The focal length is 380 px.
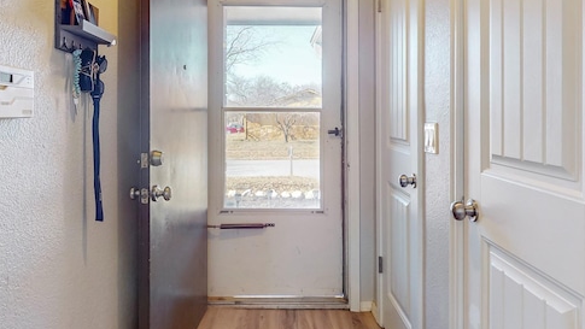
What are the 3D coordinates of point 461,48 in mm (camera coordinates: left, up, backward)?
(-516, 355, -1170)

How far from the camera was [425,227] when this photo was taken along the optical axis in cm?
151

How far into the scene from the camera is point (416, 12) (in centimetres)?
152

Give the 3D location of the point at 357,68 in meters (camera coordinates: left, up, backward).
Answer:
(-0.37, 0.55, -2.17)

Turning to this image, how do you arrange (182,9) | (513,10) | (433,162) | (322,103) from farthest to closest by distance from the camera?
1. (322,103)
2. (182,9)
3. (433,162)
4. (513,10)

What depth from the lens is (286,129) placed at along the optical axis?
230 centimetres

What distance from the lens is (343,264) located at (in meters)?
2.34

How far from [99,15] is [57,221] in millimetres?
716

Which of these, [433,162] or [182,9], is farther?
[182,9]

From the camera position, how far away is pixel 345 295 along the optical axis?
2323mm

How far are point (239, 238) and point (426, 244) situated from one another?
1183 mm

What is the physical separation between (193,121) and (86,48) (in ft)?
2.43

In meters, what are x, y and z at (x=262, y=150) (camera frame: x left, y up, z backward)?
(0.18, 0.09, -2.31)

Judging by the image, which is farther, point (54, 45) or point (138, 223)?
point (138, 223)

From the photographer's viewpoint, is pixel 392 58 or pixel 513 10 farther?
pixel 392 58

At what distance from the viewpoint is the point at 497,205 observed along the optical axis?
1006mm

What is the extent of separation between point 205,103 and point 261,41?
1.67 feet

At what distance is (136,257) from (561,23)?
1.63 meters

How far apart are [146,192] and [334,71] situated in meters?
1.34

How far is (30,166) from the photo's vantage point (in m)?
0.98

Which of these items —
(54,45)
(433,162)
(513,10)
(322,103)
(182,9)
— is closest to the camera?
(513,10)

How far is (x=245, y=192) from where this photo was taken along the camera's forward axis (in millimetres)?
2333

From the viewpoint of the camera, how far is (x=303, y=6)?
2255mm
